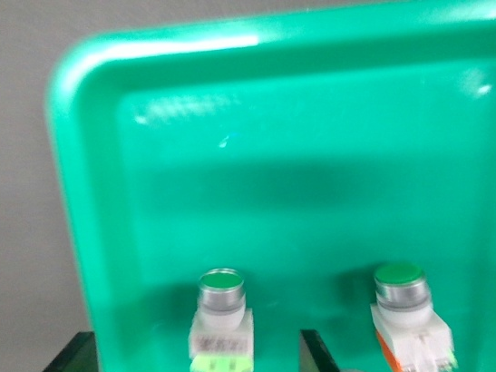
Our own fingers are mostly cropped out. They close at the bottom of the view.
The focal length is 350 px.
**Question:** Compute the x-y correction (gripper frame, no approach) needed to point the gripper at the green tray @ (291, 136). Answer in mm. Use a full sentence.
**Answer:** It's 49 millimetres to the right and 106 millimetres up in the gripper's frame.

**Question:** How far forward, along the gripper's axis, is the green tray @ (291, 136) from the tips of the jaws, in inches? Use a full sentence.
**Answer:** Along the gripper's pointing direction, the green tray @ (291, 136) lies ahead of the fingertips by 1.6 inches.

